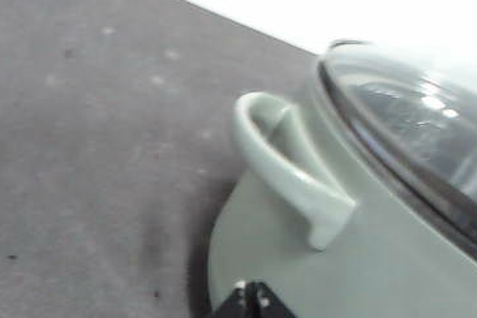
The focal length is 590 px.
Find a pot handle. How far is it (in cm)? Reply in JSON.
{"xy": [313, 192], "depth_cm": 21.1}
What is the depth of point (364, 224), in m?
0.21
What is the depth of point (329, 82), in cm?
24.5
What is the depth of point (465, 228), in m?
0.19
